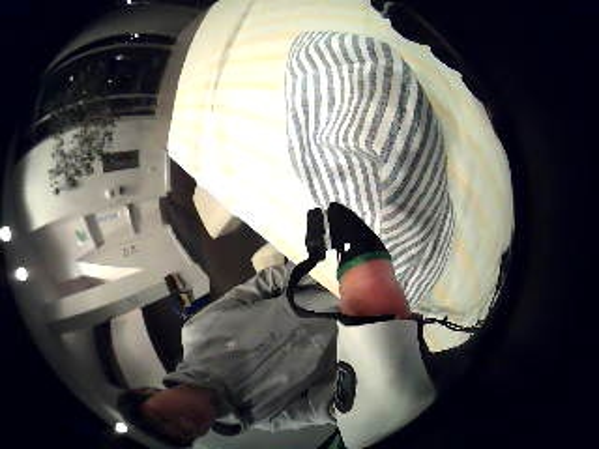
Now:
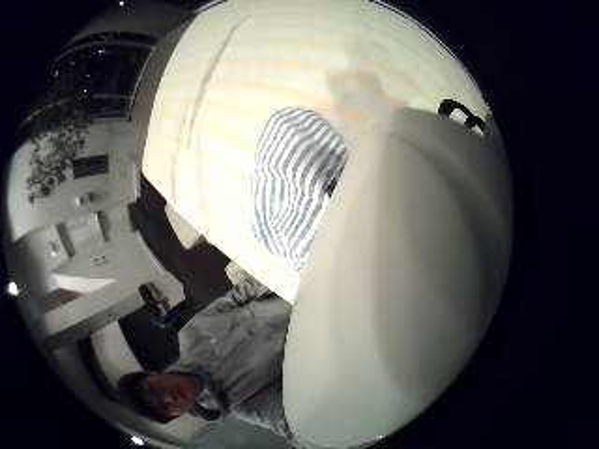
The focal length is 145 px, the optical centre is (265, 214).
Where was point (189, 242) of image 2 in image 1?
[218, 228]
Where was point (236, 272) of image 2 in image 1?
[265, 259]
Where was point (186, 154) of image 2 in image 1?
[210, 114]
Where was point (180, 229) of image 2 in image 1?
[209, 215]
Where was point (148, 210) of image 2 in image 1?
[179, 203]
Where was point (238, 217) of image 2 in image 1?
[270, 169]
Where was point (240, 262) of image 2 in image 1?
[270, 235]
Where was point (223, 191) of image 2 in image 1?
[252, 140]
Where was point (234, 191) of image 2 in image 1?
[266, 135]
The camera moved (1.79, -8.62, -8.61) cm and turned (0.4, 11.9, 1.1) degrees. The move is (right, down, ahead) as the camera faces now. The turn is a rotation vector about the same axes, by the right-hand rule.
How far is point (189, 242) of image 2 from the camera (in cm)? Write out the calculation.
In image 1: (218, 228)
Lens distortion: too large to triangulate
Depth by eye ≈ 109.9 cm
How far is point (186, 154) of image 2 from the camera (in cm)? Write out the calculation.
In image 1: (210, 114)
Lens distortion: too large to triangulate
Depth by eye ≈ 37.5 cm
